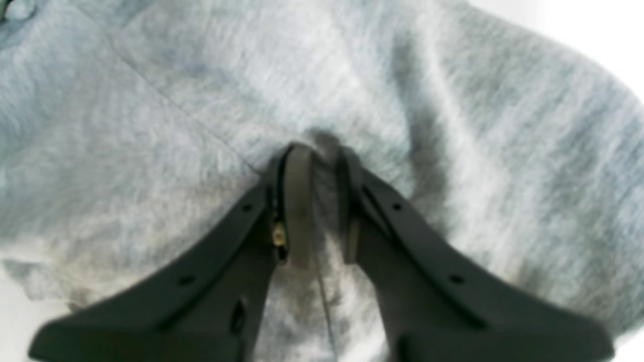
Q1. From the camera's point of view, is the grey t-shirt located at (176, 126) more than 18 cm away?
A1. No

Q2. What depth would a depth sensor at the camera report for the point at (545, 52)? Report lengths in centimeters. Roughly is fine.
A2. 10 cm

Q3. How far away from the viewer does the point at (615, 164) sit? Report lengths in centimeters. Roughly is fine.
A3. 10 cm

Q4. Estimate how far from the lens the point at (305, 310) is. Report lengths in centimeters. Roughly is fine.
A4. 11 cm

